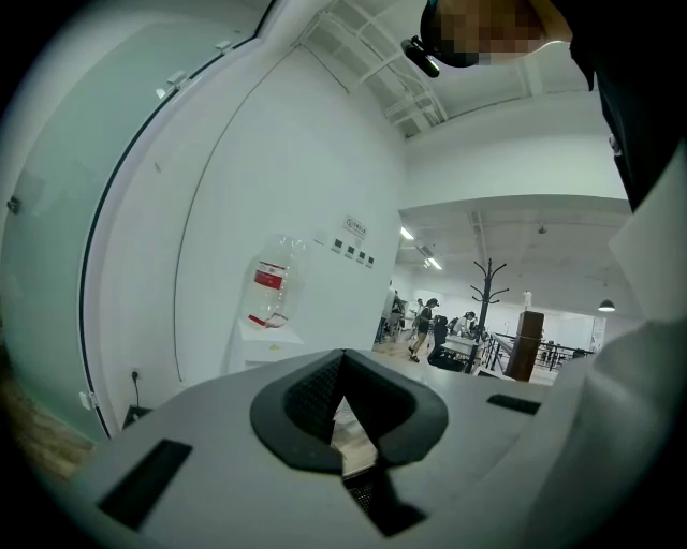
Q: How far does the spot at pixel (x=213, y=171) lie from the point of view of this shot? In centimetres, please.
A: Approximately 59.5 cm.
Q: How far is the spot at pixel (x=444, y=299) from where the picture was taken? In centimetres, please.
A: Approximately 506.8 cm.
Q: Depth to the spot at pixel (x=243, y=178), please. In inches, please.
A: Approximately 27.5 in.
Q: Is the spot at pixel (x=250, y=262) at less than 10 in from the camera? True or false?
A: False.
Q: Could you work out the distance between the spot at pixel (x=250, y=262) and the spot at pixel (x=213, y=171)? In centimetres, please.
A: Approximately 51.6 cm.
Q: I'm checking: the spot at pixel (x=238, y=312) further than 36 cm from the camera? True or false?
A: True.
